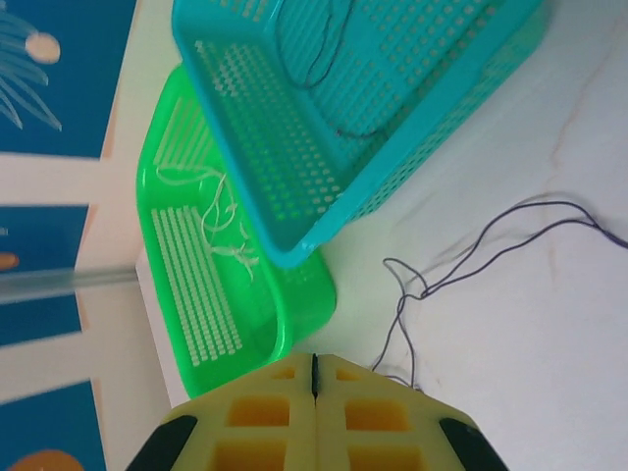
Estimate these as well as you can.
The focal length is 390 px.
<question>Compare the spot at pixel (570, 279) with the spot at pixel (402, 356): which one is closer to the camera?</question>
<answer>spot at pixel (570, 279)</answer>
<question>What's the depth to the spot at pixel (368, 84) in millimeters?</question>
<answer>350</answer>
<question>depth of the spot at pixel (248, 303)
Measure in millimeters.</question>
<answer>529</answer>
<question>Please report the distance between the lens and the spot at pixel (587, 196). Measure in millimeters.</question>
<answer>232</answer>
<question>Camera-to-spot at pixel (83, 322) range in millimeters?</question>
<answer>869</answer>
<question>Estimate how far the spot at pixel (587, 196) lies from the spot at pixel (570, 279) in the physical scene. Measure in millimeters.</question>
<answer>52</answer>
